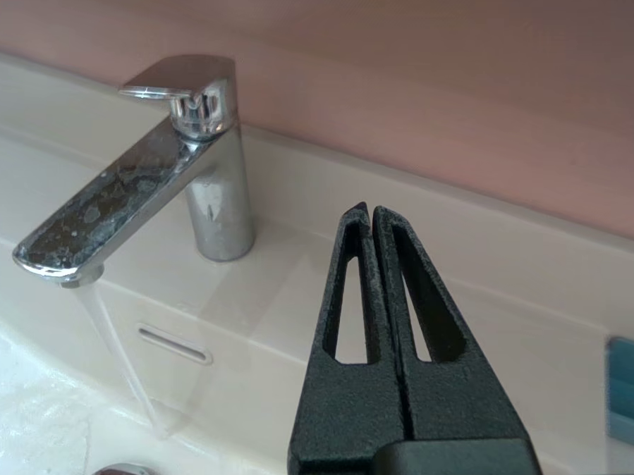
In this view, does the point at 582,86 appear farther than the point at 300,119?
No

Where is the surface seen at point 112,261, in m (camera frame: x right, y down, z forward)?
(-0.162, 0.019, 0.369)

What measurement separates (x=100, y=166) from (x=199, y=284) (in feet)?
0.58

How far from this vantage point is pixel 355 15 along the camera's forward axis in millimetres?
263

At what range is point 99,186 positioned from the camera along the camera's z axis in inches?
9.74

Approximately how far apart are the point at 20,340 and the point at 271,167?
0.921 ft

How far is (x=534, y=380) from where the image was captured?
0.30 metres

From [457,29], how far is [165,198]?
185mm

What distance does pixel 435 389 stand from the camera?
70 millimetres

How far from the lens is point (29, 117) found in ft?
1.44

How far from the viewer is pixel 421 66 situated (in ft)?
0.87

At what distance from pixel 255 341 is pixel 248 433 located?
85mm

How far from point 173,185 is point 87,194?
4.3 cm

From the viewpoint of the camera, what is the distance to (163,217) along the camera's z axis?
15.71 inches

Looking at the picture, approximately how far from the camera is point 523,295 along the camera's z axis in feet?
1.10

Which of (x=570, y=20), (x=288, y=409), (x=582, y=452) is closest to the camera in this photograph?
(x=570, y=20)

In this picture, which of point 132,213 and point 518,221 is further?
point 518,221

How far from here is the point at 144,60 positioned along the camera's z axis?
1.153 ft

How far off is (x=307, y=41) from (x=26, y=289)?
30.8cm

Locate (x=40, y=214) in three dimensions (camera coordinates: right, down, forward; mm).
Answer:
(-236, -20, 400)

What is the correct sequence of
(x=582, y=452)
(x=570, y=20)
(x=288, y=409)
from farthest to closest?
1. (x=288, y=409)
2. (x=582, y=452)
3. (x=570, y=20)

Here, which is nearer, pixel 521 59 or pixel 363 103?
pixel 521 59

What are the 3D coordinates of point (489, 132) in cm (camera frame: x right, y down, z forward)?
(10.7, -6.5, 27.6)
